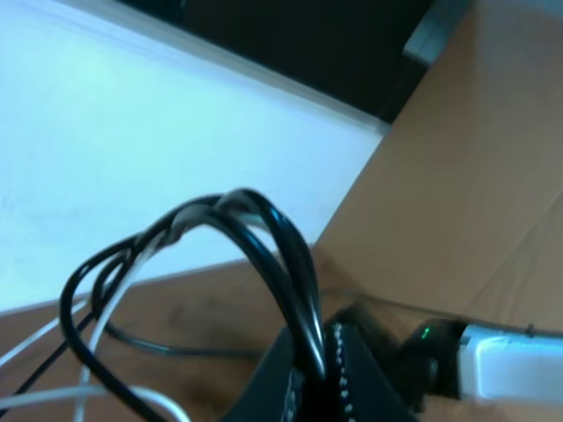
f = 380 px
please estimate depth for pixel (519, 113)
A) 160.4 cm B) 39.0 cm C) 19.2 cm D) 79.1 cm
D
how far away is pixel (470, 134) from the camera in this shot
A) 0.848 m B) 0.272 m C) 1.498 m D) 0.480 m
A
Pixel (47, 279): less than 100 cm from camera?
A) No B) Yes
B
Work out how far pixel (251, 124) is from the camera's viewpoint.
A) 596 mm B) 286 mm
A
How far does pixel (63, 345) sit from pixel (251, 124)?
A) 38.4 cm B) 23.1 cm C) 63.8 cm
A
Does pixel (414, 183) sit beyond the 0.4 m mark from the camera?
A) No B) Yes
B
